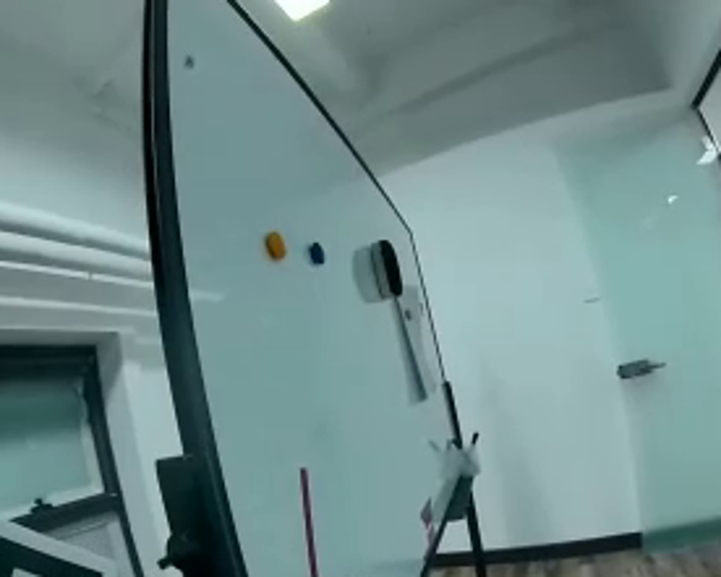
Query: Let me know the depth of point (602, 398). (Unit: metres) Digits only.
Result: 1.84
Query: How much depth separates point (656, 445) from point (531, 126) in metres? Digits only.
Result: 0.61
Query: Using depth, how far is point (599, 330) from point (656, 445) in metres? Digits only.
Result: 0.69
Query: Is the camera closer to point (27, 345) than to point (14, 236)? Return a boolean.
Result: False
Query: Compute the depth of point (408, 155) in camera coordinates. (Unit: metres) Digits only.
Result: 2.69
Query: Any idea how far point (27, 345) is from point (602, 398) in metres? Digits only.
Result: 3.07
Query: Depth of point (599, 330) from the viewer in metres? Digits only.
Result: 1.91
